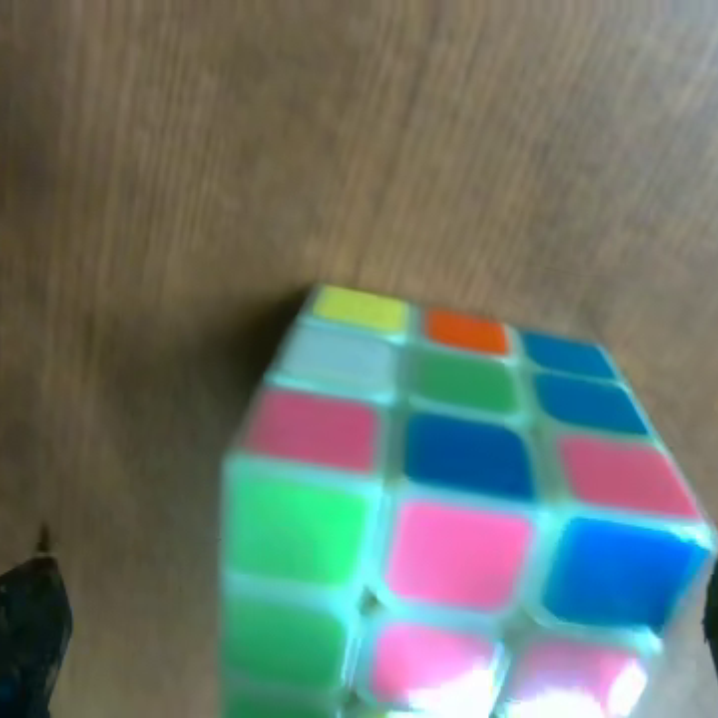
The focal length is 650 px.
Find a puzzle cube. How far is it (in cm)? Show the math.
Pixel: (459, 479)
Opposite edges: (224, 501), (695, 501)
Apparent span = 695 − 224 = 471 px
True span ≈ 5.5 cm
Depth = focal length × true span ÷ apparent span = 650 × 5.5 ÷ 471 = 7.6 cm
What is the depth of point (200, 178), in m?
0.115
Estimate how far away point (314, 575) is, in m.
0.078
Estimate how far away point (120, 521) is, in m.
0.151
